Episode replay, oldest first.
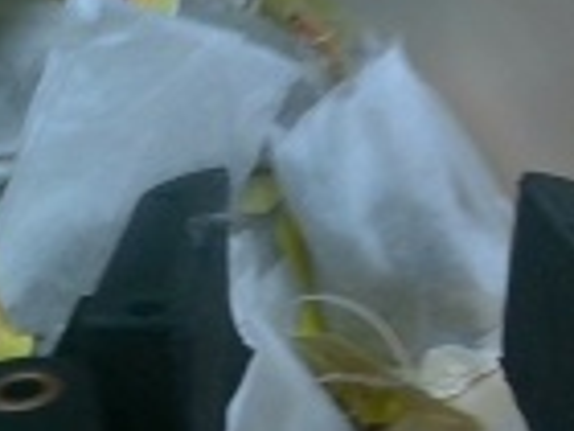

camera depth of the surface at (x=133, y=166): 136 millimetres
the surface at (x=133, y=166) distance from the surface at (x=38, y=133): 16 millimetres
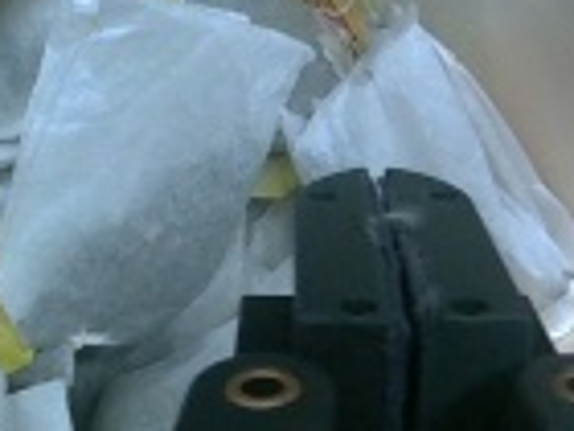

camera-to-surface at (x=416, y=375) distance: 81 millimetres
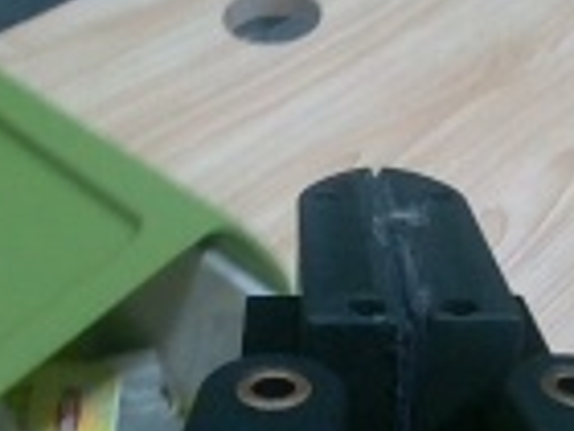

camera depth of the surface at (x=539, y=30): 438 millimetres
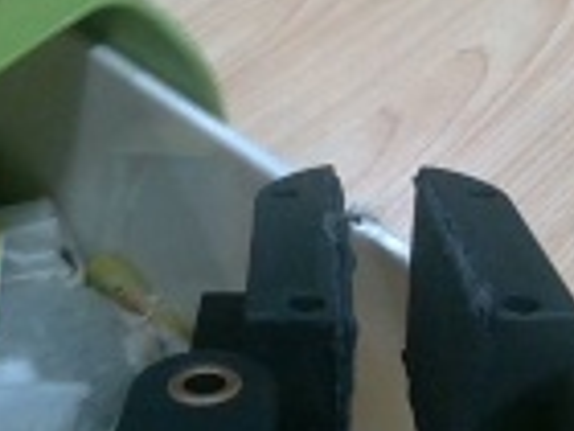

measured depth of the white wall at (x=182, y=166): 135 millimetres
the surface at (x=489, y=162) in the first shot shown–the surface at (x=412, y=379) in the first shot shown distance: 43 millimetres
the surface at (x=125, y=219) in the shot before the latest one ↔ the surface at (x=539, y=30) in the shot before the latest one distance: 310 millimetres
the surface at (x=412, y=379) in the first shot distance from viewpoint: 154 millimetres
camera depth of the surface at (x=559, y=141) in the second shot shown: 149 millimetres
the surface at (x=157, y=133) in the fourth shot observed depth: 134 millimetres
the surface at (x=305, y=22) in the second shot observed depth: 171 millimetres
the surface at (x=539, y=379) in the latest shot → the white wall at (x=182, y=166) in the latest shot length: 72 millimetres
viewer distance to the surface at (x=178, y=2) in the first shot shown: 171 millimetres
